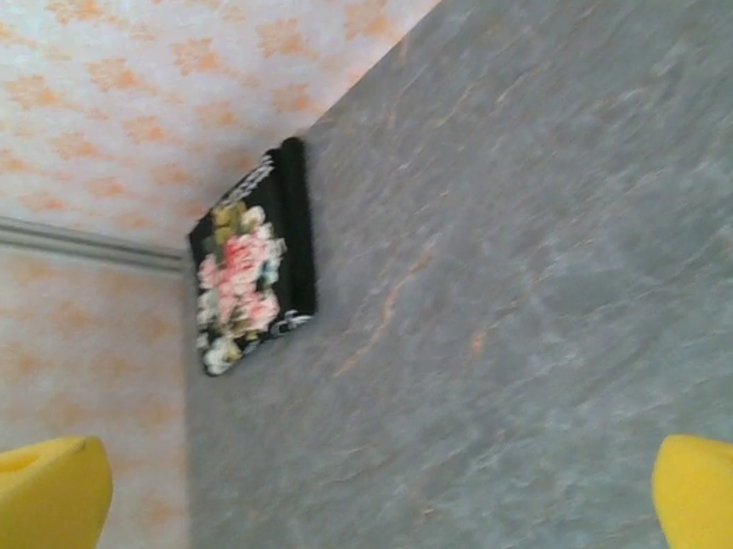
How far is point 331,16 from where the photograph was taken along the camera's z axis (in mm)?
562

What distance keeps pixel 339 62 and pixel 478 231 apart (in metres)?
0.29

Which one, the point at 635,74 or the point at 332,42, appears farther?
the point at 332,42

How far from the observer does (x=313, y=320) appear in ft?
2.04

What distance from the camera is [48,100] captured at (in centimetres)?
61.0

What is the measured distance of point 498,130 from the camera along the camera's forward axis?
0.46m

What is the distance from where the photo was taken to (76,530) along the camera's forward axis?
8.7cm

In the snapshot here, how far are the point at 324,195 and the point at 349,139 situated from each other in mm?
72

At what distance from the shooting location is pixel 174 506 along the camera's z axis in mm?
818

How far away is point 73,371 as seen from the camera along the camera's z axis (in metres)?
0.80

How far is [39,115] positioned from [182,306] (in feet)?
1.24

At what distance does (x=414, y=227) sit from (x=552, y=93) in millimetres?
172

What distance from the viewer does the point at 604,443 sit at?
35.9cm

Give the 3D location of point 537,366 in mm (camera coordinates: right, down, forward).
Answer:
(127, 68, 404)

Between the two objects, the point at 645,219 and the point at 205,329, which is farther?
the point at 205,329

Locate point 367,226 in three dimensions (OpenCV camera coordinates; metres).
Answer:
(0.002, -0.051, 0.575)
